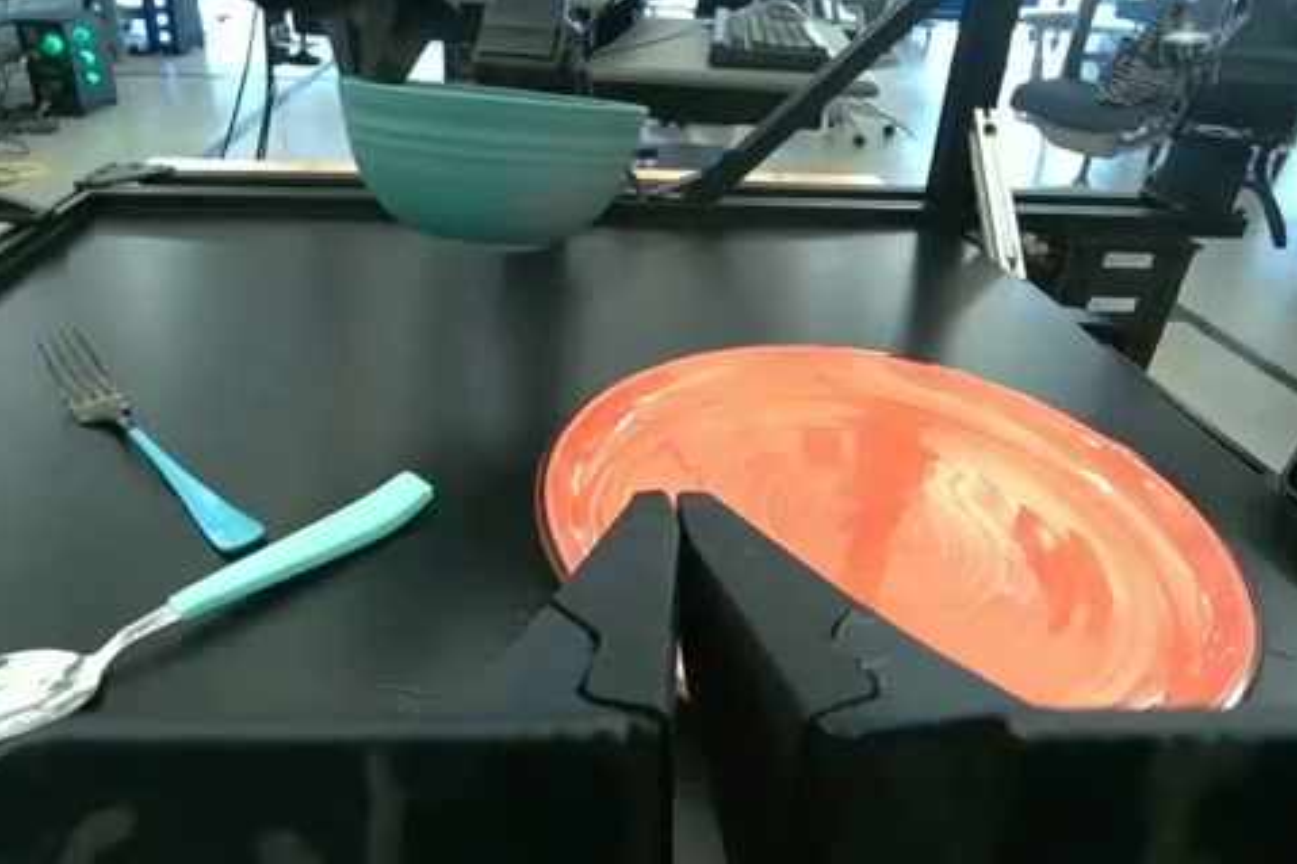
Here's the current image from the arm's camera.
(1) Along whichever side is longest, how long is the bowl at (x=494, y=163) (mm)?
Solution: 123 millimetres or so.
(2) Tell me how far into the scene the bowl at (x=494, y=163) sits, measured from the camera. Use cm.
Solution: The depth is 38.9 centimetres.
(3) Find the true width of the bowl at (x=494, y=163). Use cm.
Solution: About 7.3 centimetres, judging by the image.
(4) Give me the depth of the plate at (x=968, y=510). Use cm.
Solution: The plate at (x=968, y=510) sits about 37.7 centimetres away.
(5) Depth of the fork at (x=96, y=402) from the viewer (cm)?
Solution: About 44.8 centimetres.
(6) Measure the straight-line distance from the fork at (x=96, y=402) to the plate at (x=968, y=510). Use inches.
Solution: approx 16.8 inches
